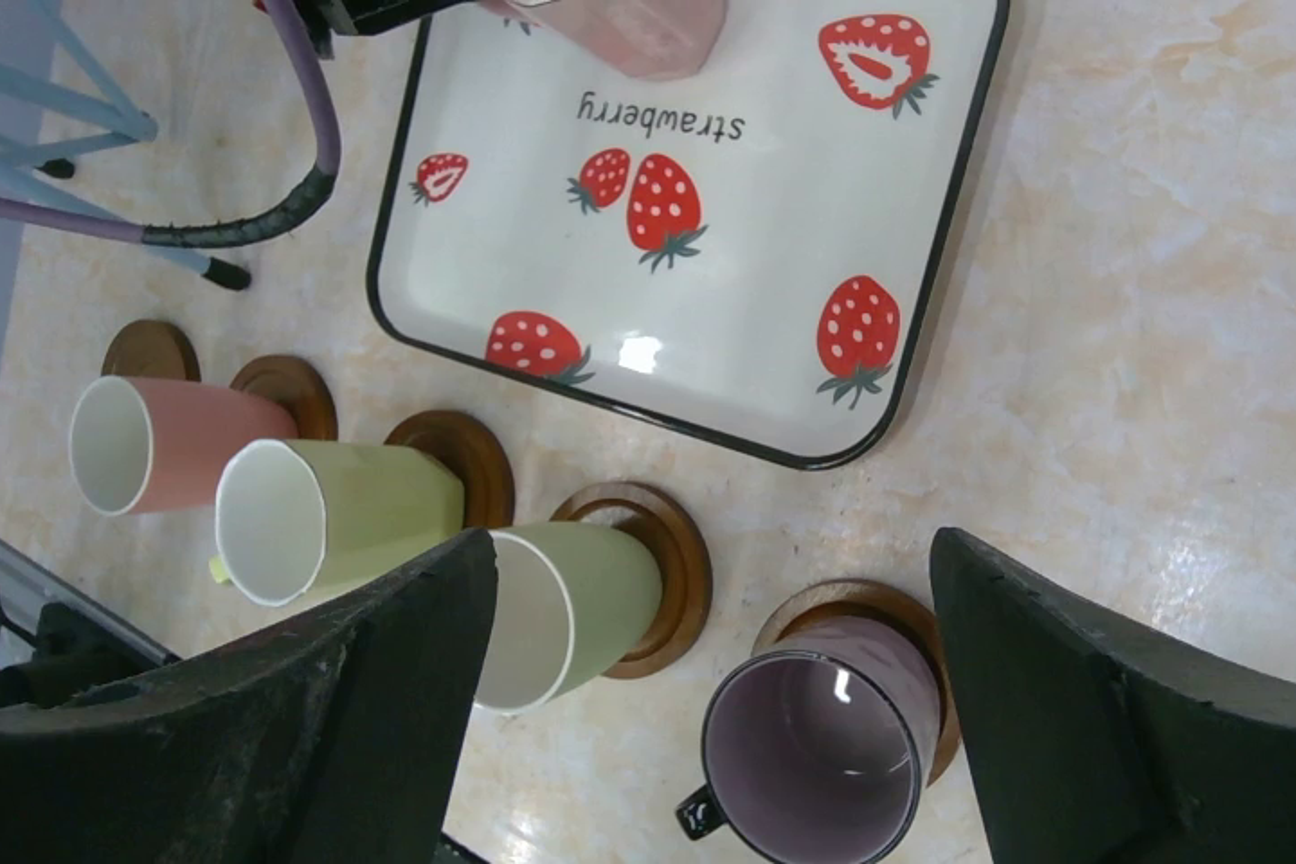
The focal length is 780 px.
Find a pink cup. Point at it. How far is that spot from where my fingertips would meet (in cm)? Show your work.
Where the fingertips would meet: pixel (712, 545), depth ≈ 14.9 cm
Pink cup: pixel (162, 431), depth ≈ 44.2 cm
Forward = object depth - fingertip depth = 44.2 - 14.9 = 29.3 cm
Right of the fingertips ≈ -32.4 cm
Down from the fingertips ≈ -2.4 cm
Total distance = √(forward² + right² + down²) = √(29.3² + (-32.4)² + (-2.4)²) = 43.7 cm
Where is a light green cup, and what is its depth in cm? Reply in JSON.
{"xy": [332, 512], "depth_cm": 37.3}
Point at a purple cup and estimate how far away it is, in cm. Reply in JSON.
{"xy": [819, 733], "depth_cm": 38.5}
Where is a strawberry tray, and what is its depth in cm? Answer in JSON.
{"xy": [661, 243], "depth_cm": 43.4}
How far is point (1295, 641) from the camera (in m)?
0.320
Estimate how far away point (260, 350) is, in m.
0.567
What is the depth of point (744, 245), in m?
0.414
